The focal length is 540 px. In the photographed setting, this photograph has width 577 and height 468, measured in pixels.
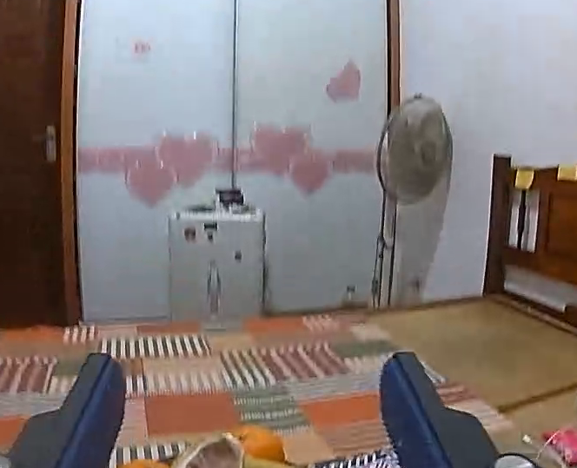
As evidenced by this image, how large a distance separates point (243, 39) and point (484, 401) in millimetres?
1828

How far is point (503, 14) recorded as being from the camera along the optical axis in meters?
1.762

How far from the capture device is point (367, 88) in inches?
97.41

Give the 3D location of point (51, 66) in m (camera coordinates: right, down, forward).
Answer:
(-1.234, -0.884, 2.515)

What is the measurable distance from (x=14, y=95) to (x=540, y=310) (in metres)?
2.619

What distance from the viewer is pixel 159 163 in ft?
7.338

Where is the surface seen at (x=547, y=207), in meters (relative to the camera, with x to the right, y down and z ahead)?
(0.851, -0.086, 1.612)

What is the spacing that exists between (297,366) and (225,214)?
2.886 feet

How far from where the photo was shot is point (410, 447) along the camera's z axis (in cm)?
10.0

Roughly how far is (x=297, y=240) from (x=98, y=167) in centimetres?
95.1

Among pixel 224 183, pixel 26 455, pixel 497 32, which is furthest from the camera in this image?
pixel 224 183

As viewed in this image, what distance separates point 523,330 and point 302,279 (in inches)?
46.61

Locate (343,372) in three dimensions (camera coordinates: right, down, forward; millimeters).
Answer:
(131, 323, 1222)

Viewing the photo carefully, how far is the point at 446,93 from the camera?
7.109 feet

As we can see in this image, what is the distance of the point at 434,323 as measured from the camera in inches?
62.07

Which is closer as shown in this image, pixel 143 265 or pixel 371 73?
pixel 143 265

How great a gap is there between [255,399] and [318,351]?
0.320 m

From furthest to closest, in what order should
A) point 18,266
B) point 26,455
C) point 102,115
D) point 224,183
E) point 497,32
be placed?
1. point 18,266
2. point 224,183
3. point 102,115
4. point 497,32
5. point 26,455

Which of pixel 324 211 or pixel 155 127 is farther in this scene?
pixel 324 211

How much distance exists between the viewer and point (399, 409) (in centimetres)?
10.9

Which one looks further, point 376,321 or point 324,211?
point 324,211

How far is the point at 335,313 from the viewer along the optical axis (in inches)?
65.68

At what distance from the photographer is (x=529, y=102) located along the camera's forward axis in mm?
1692
